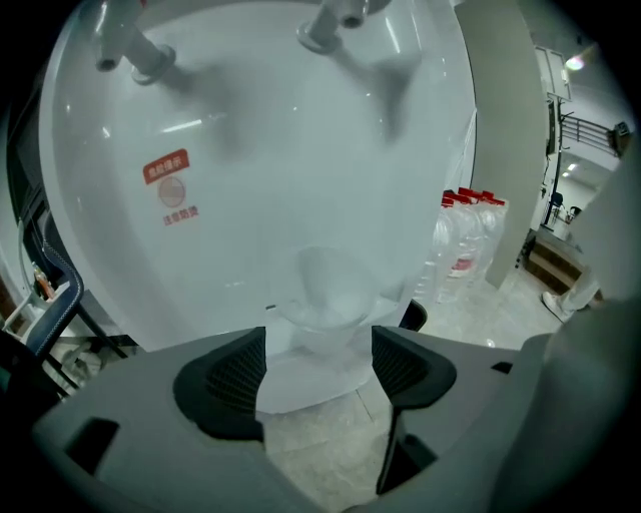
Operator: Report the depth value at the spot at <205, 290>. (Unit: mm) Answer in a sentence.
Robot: The estimated depth of the spot at <205, 290> from the camera is 102 millimeters.
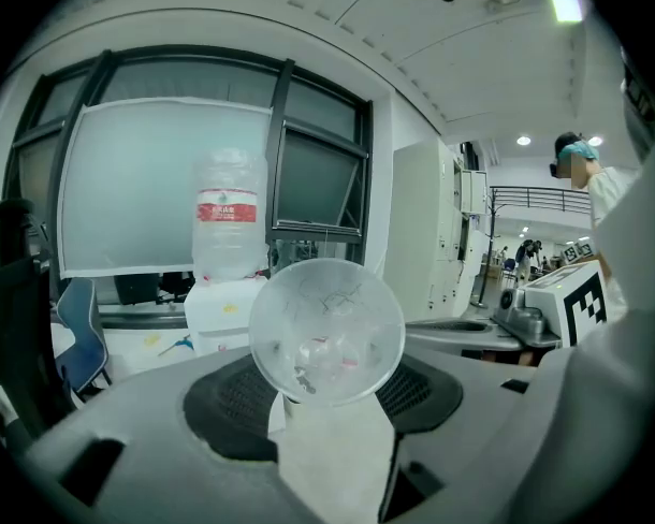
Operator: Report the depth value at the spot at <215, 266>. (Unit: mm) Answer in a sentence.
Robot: The estimated depth of the spot at <215, 266> from the camera is 460 millimeters.
